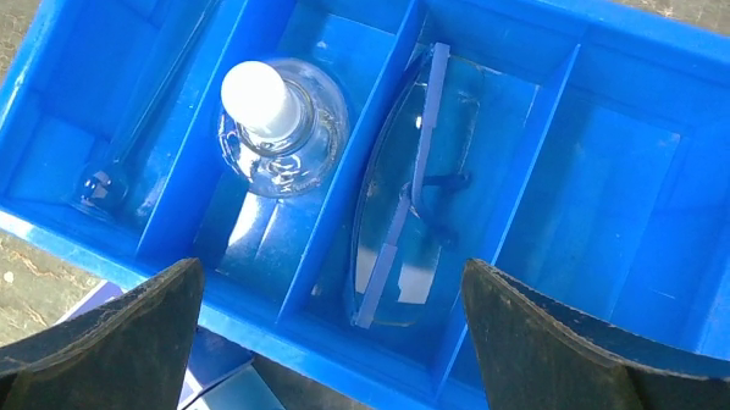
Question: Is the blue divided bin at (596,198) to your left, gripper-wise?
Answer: no

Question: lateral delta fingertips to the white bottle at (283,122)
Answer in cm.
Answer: left 2.2 cm

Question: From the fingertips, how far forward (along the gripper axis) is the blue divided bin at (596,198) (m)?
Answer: ~0.098 m

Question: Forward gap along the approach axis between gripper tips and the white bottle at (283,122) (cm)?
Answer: ~8.9 cm

